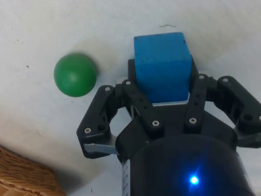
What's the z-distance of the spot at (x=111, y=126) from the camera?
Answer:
Close to 343 mm.
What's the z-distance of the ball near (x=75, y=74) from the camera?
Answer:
Close to 236 mm.
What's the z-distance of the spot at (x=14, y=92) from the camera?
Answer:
Close to 299 mm.
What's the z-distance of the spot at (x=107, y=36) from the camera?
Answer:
Close to 251 mm.
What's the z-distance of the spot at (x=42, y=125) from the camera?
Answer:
Close to 340 mm.
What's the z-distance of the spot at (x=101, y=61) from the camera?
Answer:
Close to 270 mm.
